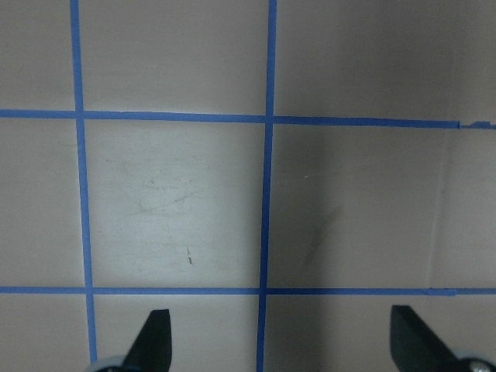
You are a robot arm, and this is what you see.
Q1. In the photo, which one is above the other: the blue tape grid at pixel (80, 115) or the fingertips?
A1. In the photo, the blue tape grid at pixel (80, 115) is above the fingertips.

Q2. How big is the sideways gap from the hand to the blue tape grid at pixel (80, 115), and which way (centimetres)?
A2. For the blue tape grid at pixel (80, 115): 23.1 cm to the left.

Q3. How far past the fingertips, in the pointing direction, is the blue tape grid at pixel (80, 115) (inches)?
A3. 12.2 in more.

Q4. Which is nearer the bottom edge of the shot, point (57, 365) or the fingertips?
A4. Point (57, 365) is closer to the bottom edge than the fingertips.

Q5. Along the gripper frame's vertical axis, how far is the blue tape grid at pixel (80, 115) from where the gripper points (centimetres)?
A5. The gripper's vertical error to the blue tape grid at pixel (80, 115), expressed in its own frame, is 11.4 cm up.

